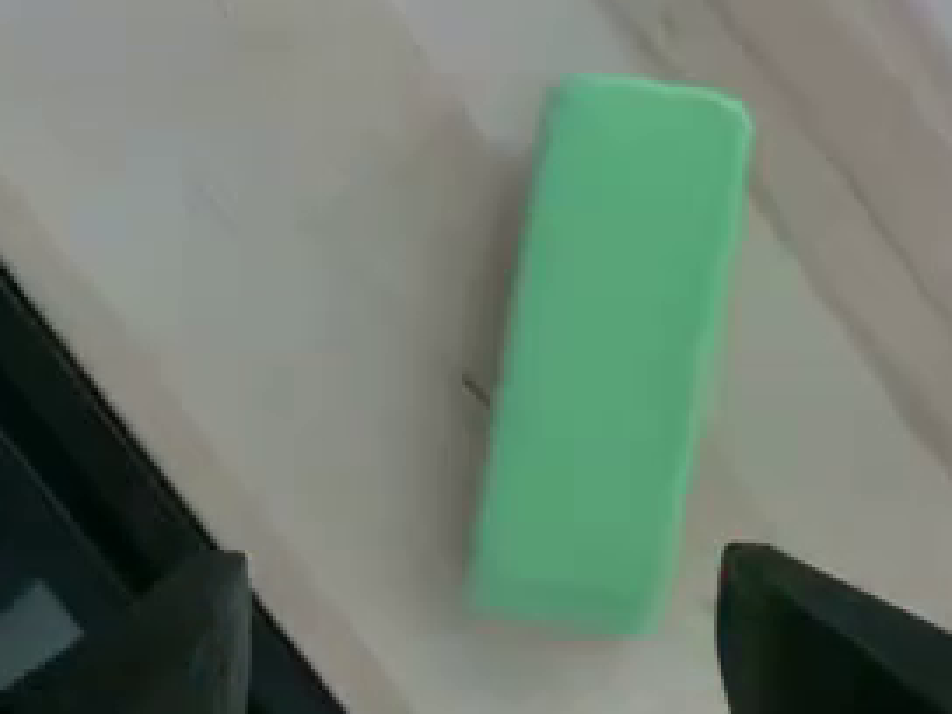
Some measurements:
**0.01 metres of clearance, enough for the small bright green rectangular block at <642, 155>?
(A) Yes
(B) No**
B

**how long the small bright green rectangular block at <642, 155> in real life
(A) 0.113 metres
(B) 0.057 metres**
B

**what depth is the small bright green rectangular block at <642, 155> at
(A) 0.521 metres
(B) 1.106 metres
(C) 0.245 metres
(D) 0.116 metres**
D

